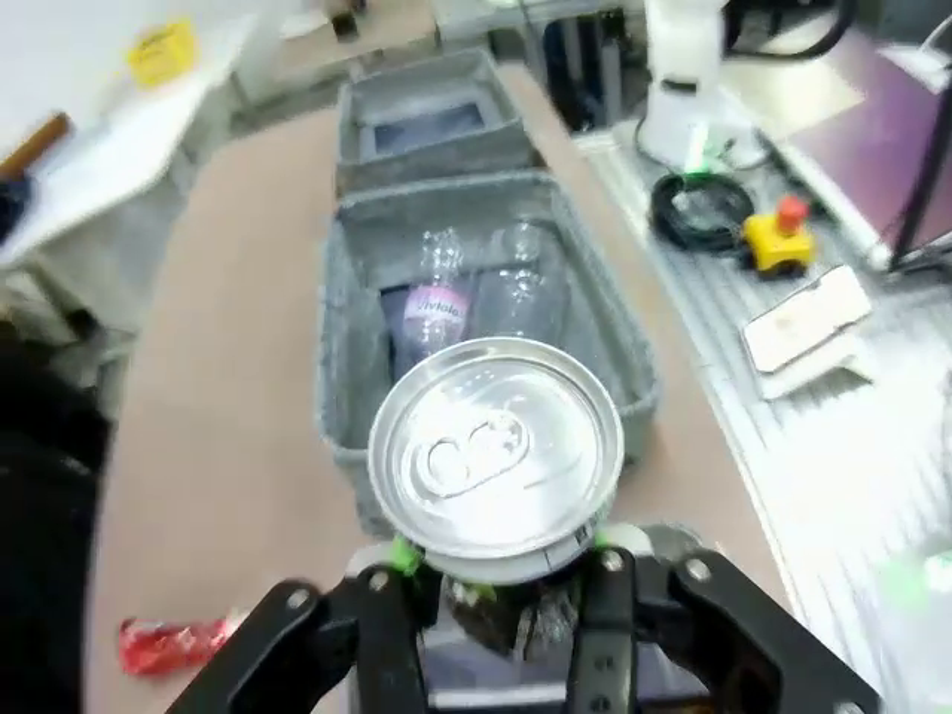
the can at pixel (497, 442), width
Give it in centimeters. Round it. Maybe 5 centimeters.
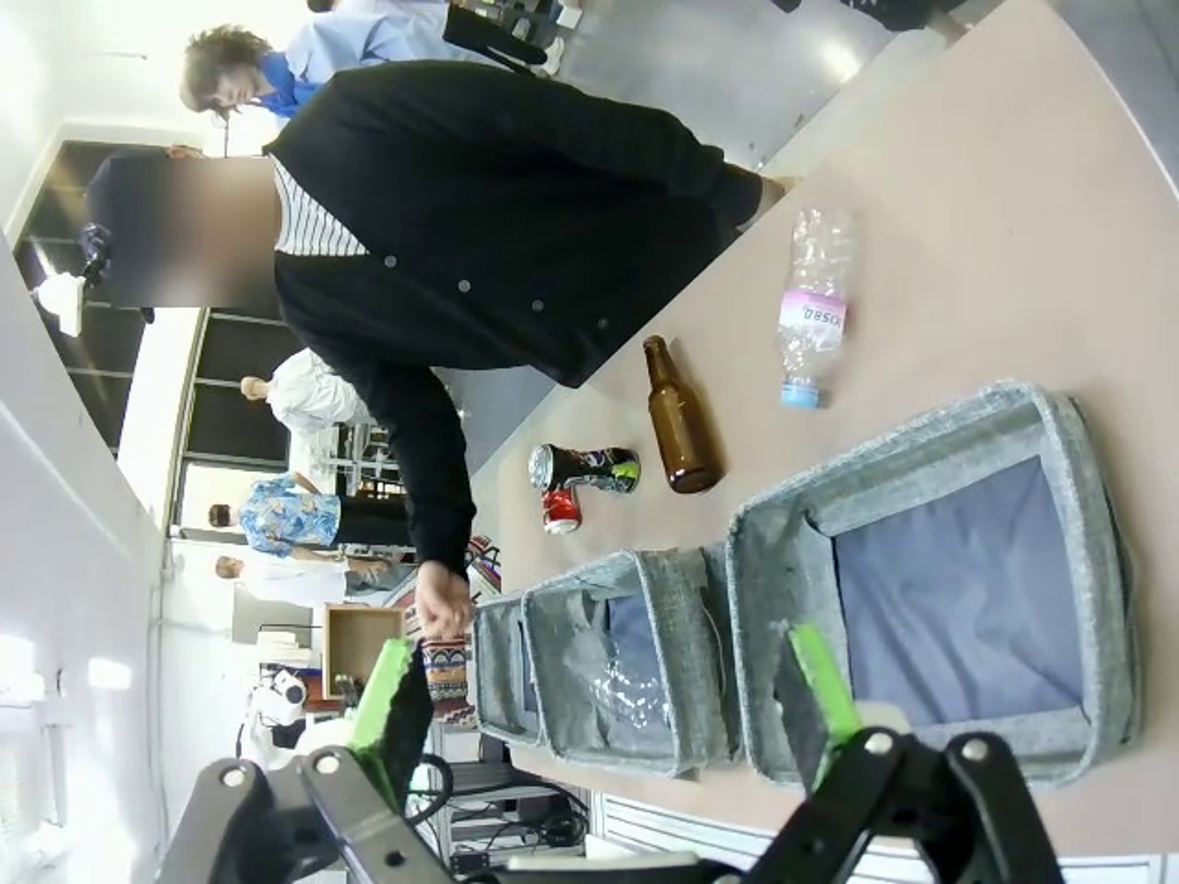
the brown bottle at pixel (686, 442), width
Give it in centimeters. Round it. Maybe 5 centimeters.
